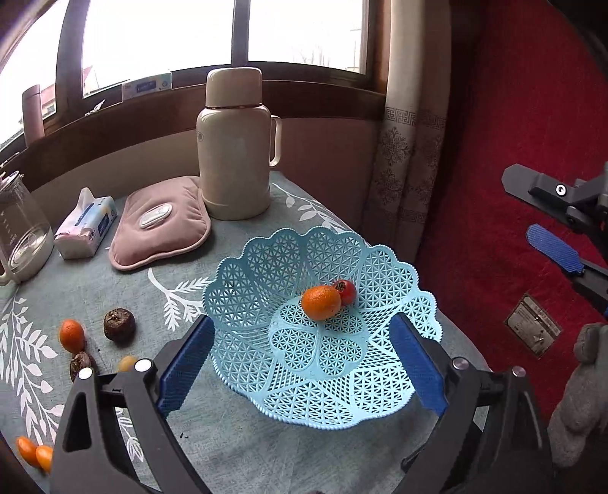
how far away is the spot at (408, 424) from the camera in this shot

149 mm

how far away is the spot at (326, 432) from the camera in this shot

152 mm

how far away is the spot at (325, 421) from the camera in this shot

127 mm

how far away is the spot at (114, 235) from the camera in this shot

321 mm

